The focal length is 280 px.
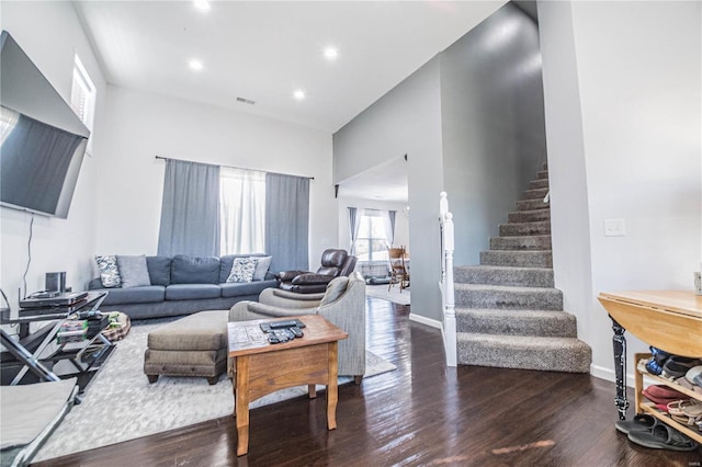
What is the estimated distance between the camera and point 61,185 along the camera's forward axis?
2.54 metres

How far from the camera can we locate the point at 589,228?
89.9 inches

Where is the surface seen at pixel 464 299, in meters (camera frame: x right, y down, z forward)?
(1.23, 0.72, 2.99)

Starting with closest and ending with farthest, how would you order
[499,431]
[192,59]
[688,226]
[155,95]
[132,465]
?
[132,465] → [499,431] → [688,226] → [192,59] → [155,95]

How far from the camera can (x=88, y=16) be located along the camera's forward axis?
3.05 metres

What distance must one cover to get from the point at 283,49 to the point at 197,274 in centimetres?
357

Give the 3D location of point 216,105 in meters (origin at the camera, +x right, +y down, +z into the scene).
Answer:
(-2.50, -2.38, 5.13)

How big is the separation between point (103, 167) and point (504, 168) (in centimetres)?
614

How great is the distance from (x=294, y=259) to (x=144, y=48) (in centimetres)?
394

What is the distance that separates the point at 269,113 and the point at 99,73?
2.48 meters

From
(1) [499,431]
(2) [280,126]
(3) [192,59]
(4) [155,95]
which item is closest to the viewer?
(1) [499,431]

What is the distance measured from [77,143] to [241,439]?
123 inches

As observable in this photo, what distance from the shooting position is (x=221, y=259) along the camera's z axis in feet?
15.7

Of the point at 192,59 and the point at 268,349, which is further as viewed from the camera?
the point at 192,59

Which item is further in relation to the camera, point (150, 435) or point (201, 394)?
point (201, 394)

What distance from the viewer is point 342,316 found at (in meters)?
2.12

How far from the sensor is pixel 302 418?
1717 mm

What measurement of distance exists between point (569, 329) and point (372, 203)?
6.68 m

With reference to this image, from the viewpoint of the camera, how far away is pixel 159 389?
2033mm

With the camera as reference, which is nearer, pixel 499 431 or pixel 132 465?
pixel 132 465

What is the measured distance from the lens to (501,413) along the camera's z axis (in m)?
1.75

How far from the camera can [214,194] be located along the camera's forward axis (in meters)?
5.05

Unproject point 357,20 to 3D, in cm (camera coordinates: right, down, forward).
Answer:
(7, -240, 311)
